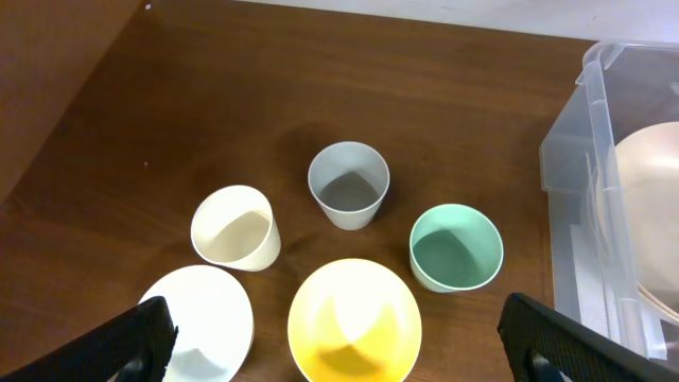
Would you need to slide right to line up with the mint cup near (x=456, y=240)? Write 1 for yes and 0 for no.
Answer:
1
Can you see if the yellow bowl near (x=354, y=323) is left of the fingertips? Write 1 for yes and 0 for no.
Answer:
0
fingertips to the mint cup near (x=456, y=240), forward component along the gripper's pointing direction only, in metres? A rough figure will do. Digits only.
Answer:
0.23
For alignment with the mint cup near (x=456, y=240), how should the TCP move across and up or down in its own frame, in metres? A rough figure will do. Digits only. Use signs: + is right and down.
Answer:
[0.12, 0.13]
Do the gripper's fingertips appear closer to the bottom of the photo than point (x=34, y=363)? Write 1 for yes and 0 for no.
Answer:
0
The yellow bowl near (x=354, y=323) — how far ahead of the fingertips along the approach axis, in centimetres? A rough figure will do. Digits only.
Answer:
19
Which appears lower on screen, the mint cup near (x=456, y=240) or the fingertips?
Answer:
the fingertips
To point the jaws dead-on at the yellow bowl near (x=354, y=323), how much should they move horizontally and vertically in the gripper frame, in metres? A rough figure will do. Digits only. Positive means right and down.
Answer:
[0.02, 0.20]
